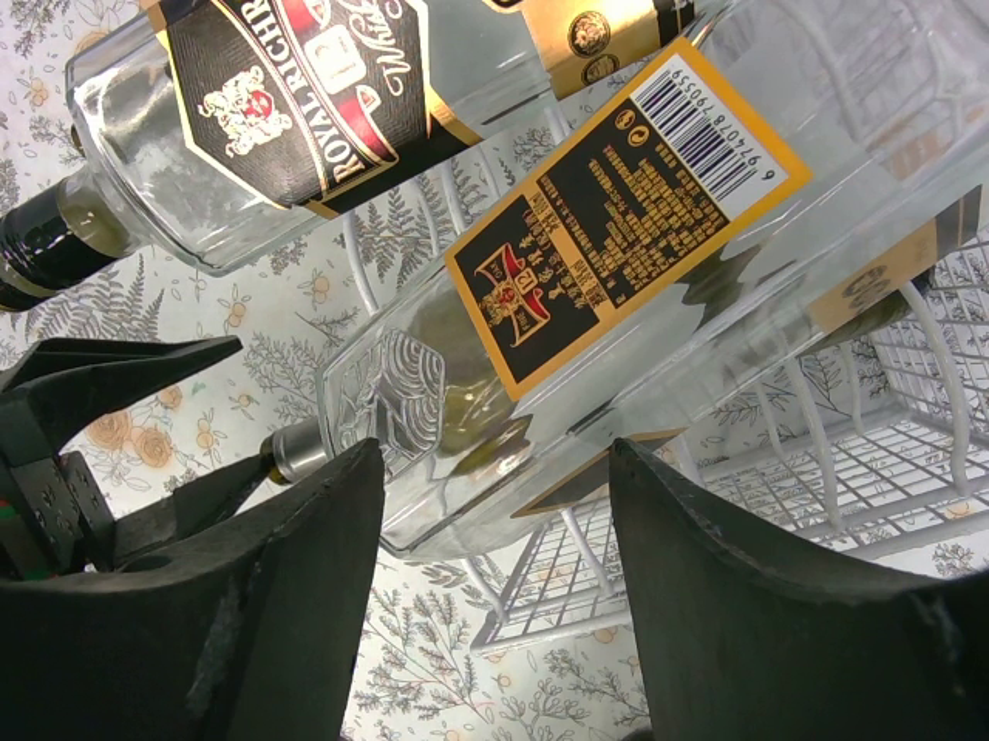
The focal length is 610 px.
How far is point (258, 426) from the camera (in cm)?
39.2
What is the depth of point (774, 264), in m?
0.122
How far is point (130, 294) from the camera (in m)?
0.404
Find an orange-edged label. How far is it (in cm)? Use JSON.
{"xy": [618, 232], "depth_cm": 12.6}
